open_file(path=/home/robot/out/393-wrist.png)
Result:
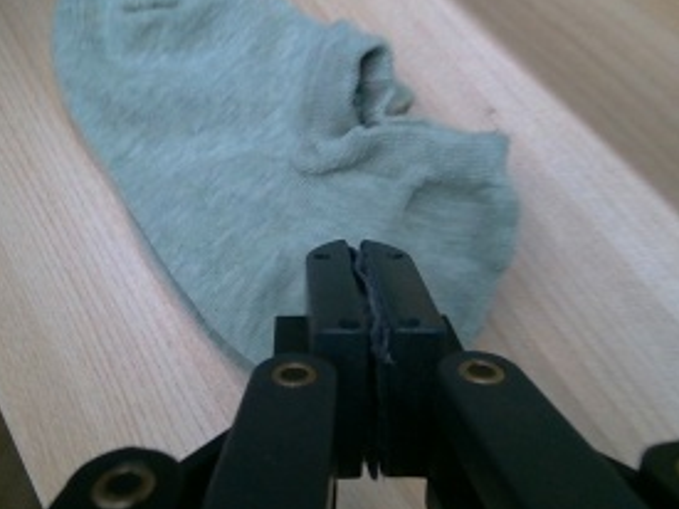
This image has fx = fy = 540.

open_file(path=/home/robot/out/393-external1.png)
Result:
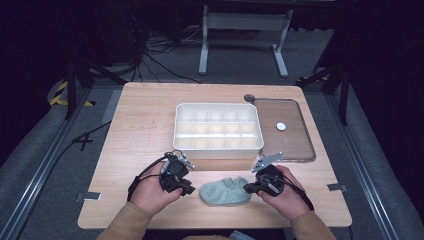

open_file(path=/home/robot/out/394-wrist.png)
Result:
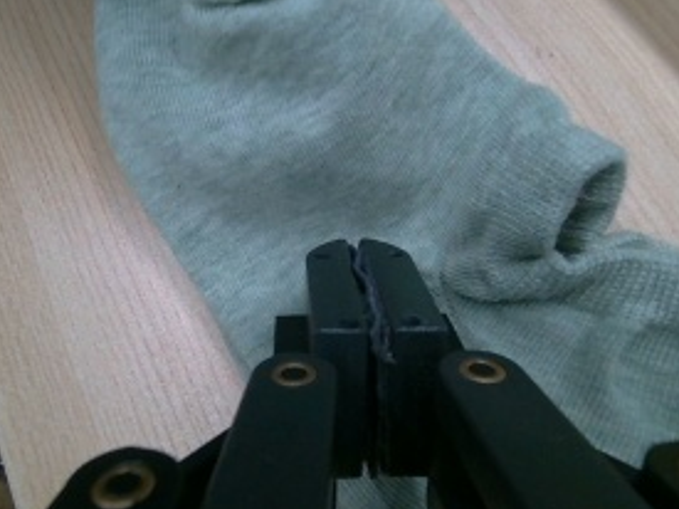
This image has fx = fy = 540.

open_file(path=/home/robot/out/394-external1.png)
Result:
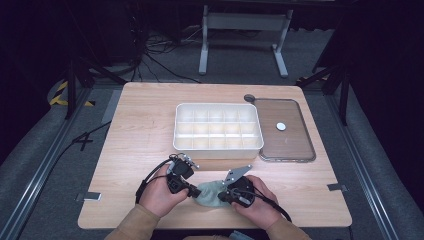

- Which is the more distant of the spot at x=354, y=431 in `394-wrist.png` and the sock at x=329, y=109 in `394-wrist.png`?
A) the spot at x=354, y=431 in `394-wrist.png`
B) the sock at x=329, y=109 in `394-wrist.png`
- B)
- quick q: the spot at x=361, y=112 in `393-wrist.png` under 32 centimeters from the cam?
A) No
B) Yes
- B)
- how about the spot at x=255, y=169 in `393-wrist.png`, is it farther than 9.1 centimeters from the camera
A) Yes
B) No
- A)
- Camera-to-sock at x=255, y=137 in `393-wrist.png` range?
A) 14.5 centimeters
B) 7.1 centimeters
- A)
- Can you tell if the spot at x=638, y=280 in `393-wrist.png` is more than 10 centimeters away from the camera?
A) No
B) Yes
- B)
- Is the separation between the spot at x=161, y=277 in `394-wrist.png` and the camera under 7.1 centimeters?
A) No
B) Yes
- A)
